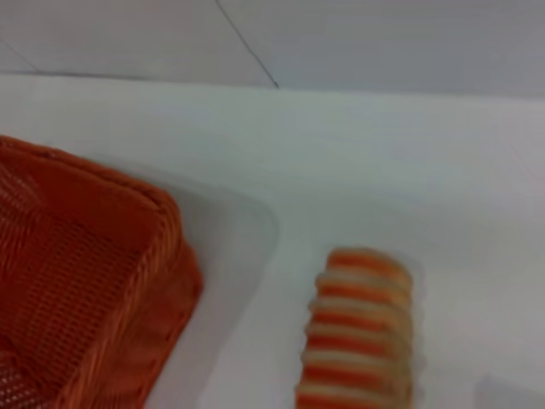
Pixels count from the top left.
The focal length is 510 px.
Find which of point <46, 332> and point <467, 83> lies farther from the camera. point <46, 332>
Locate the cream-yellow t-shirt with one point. I can't see the cream-yellow t-shirt here.
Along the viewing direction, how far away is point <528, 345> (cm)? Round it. 28 cm
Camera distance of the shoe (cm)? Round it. This image doesn't seem to have a shoe in it.
